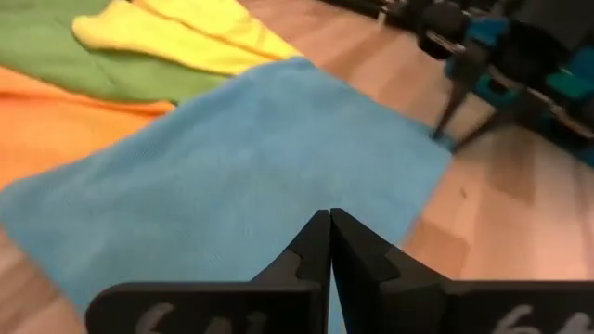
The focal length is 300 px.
Pixel 342,197 lies at roughly 225 mm from the camera.
Along the camera's viewing axis, pixel 464,116 is 343 mm out.
Measured in 3D, the distance from pixel 503,270 to pixel 426,139 is 139 mm.
